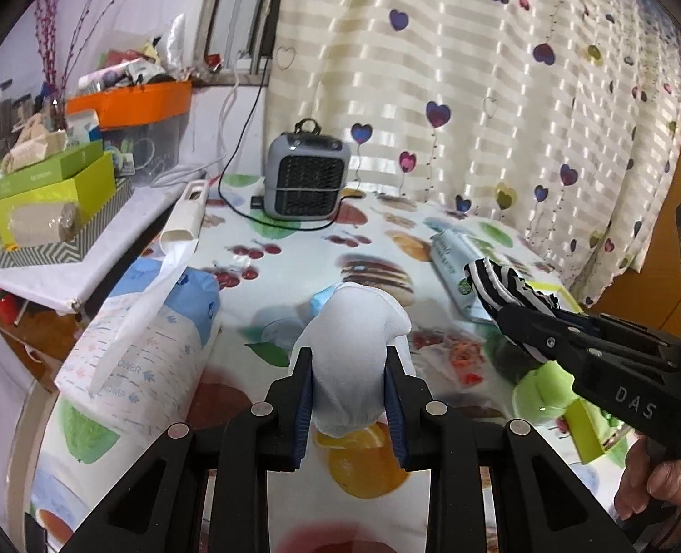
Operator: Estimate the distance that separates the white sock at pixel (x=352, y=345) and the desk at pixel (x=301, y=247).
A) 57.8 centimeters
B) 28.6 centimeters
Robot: B)
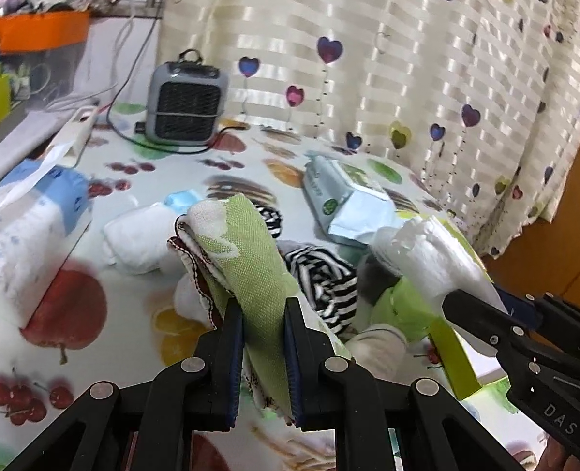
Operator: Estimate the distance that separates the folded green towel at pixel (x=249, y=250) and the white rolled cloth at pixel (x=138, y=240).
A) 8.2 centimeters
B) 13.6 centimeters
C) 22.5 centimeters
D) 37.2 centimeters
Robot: B)
